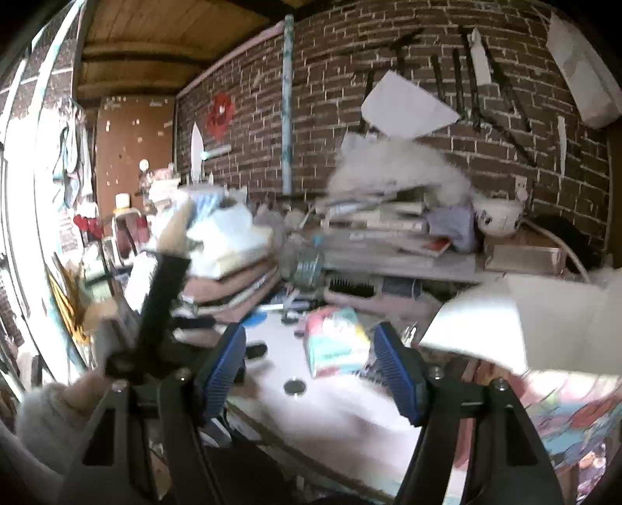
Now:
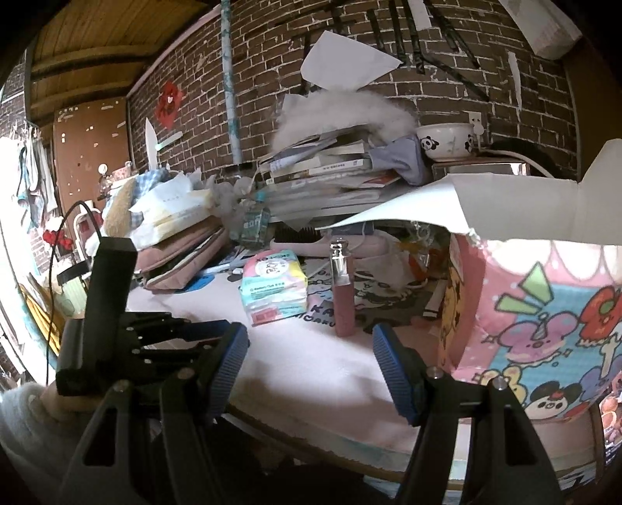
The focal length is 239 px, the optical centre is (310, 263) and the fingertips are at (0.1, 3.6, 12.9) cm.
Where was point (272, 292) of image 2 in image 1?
[339, 354]
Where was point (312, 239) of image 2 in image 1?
[366, 294]
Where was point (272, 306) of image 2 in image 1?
[336, 365]
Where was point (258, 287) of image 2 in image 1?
[330, 350]
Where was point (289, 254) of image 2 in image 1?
[352, 313]
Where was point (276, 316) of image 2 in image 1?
[336, 372]
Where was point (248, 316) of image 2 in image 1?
[312, 369]
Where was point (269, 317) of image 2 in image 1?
[330, 372]
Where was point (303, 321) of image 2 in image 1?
[358, 378]
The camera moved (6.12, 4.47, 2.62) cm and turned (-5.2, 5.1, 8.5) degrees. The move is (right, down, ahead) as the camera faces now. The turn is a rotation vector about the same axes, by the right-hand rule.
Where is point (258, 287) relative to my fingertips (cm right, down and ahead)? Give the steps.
In image 1: (330, 350)
Lens distortion: small
Without the rotation = (330, 350) rotated by (5.2, -5.1, -8.5) degrees = (319, 324)
Parallax in x = 319 - 258 = 61 px
Pixels from centre = 319 - 310 = 9 px
Depth = (focal length · move right - pixels from centre · move ahead) / parallax = (239 · 6.12 - 9 · 2.62) / 61 = (1462.68 - 23.58) / 61 = 1439.1 / 61 = 23.6 cm
Right of the camera ≈ -5.3 cm
Down from the camera ≈ 2.5 cm
From the fingertips = (right, down, depth) - fingertips = (-5.3, 2.5, 23.6) - (0.1, 3.6, 12.9) = (-5.4, -1.1, 10.7) cm
Would the fingertips close on that exact spot? no
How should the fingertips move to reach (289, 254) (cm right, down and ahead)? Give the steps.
In image 1: (352, 313)
Lens distortion: small
Without the rotation = (352, 313) rotated by (5.2, -5.1, -8.5) degrees = (335, 285)
Parallax in x = 335 - 289 = 46 px
Pixels from centre = 335 - 310 = 25 px
Depth = (focal length · move right - pixels from centre · move ahead) / parallax = (239 · 6.12 - 25 · 2.62) / 46 = (1462.68 - 65.5) / 46 = 1397.18 / 46 = 30.4 cm
Right of the camera = (x - centre x) · depth / focal length = (289 - 310) · 30.4 / 239 = -2.7 cm
Down from the camera = (y - centre y) · depth / focal length = (254 - 263) · 30.4 / 239 = -1.1 cm
From the fingertips = (right, down, depth) - fingertips = (-2.7, -1.1, 30.4) - (0.1, 3.6, 12.9) = (-2.8, -4.7, 17.5) cm
Would the fingertips close on that exact spot? no
